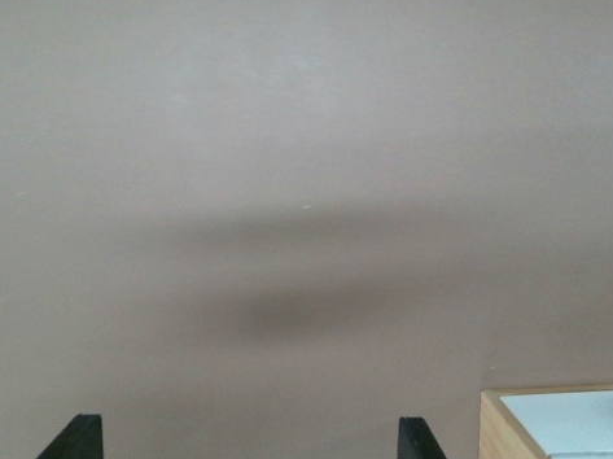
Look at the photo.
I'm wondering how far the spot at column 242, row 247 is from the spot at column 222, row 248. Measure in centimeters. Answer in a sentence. The distance from the spot at column 222, row 248 to the spot at column 242, row 247 is 2.0 centimetres.
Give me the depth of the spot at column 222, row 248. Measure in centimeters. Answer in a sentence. From where the picture was taken, the spot at column 222, row 248 is about 48.5 centimetres away.
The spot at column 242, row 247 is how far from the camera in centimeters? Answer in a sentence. Measured from the camera, the spot at column 242, row 247 is 48.6 centimetres away.
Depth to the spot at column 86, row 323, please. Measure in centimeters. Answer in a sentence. The picture puts the spot at column 86, row 323 at a depth of 49.2 centimetres.
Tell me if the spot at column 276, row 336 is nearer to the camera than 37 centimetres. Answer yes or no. No
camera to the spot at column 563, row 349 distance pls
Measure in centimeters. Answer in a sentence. From the lens, the spot at column 563, row 349 is about 52.7 centimetres away.
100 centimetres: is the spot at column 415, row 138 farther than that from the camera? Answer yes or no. No
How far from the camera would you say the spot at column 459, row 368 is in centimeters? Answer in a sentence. In camera coordinates, the spot at column 459, row 368 has a depth of 52.4 centimetres.
